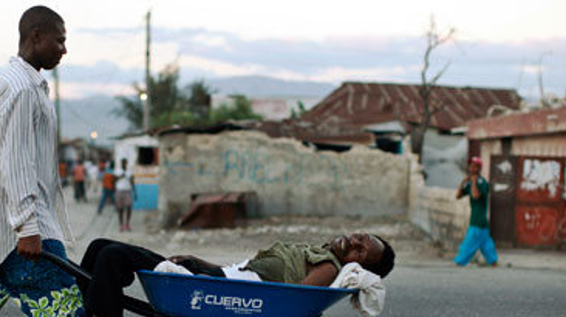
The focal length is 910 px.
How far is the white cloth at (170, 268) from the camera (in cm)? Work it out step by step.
Endpoints: (153, 270), (193, 274)
Physical size ≈ 18.6 cm
Size in the image = √((193 - 153)² + (274 - 270)²) = 40 px
Distance = focal length × physical size / size in the image = 910 × 18.6 / 40 = 423.1 cm
